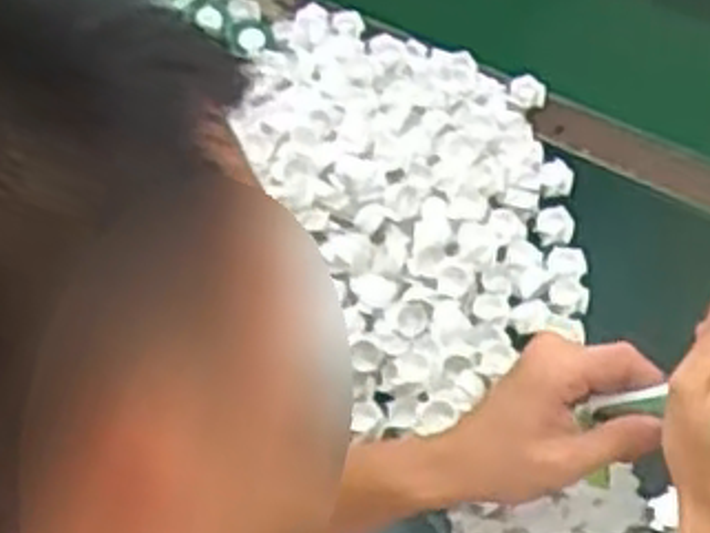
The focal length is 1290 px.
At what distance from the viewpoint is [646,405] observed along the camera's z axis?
0.653 m

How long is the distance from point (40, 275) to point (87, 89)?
0.061m

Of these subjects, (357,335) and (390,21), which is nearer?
(357,335)

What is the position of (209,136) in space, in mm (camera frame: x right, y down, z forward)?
(-44, -40, 413)

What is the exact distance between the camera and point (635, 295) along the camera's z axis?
970 millimetres

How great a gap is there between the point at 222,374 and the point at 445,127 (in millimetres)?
682

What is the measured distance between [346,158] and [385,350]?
0.547 ft

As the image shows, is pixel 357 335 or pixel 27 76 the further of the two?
pixel 357 335

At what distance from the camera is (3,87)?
1.274ft

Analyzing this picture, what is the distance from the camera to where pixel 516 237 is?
100.7 centimetres

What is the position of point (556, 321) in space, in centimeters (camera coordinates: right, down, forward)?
(15.1, 4.2, 96.4)

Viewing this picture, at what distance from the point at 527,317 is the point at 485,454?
33.5 cm

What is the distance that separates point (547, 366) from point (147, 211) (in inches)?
11.80

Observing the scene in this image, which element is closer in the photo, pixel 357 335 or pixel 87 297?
pixel 87 297

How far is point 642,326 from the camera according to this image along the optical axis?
0.957 m

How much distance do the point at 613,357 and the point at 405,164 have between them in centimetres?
41.0

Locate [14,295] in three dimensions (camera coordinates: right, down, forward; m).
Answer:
(-0.092, 0.008, 0.374)

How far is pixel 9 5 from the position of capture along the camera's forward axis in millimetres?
402

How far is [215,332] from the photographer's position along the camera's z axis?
400 millimetres

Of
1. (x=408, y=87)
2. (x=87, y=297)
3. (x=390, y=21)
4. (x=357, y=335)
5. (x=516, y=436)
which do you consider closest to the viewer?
(x=87, y=297)

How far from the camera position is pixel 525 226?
1012mm

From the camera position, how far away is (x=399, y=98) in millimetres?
1089

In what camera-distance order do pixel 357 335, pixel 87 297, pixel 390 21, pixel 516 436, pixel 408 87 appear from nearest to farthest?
pixel 87 297, pixel 516 436, pixel 357 335, pixel 408 87, pixel 390 21
